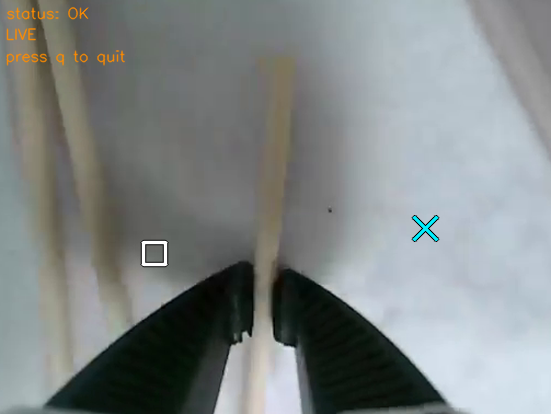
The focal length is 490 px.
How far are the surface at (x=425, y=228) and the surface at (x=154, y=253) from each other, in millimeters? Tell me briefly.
Looks like 79mm.

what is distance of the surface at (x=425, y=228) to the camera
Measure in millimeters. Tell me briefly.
Depth: 139mm.

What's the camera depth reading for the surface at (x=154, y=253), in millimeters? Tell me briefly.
Roughly 146mm.

